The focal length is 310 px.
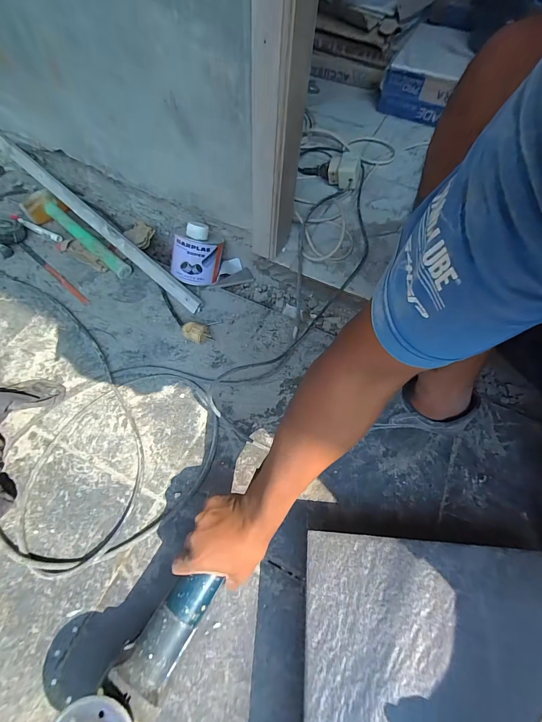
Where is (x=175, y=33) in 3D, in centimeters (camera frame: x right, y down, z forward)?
(-12.1, -41.5, 39.7)

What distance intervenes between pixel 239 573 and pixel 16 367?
21.02 inches

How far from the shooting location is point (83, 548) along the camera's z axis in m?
0.444

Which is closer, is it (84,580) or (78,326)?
(84,580)

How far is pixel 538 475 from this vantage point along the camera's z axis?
20.41 inches

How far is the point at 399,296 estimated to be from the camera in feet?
0.736

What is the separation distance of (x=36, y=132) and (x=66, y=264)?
0.288 meters

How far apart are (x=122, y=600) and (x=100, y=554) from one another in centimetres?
6.6

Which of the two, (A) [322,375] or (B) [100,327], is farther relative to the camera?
(B) [100,327]

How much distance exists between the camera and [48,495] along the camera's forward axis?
478 mm

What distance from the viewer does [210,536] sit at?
1.187ft

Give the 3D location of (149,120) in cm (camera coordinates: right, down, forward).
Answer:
(-19.9, -39.4, 51.2)

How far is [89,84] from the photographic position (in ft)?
1.688

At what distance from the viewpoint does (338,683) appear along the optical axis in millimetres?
333

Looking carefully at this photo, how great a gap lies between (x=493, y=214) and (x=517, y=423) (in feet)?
1.843

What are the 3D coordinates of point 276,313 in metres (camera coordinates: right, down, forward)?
(0.011, -0.099, 0.649)

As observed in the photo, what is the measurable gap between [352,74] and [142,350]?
114.6 centimetres

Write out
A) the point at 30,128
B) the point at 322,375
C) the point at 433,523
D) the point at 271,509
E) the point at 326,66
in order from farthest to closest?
the point at 326,66
the point at 30,128
the point at 433,523
the point at 271,509
the point at 322,375

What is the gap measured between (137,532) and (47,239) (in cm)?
67.1

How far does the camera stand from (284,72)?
0.388 m

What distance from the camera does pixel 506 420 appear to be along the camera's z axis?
22.31 inches

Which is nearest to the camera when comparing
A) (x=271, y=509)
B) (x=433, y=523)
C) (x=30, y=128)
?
(x=271, y=509)

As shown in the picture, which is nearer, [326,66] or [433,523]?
[433,523]
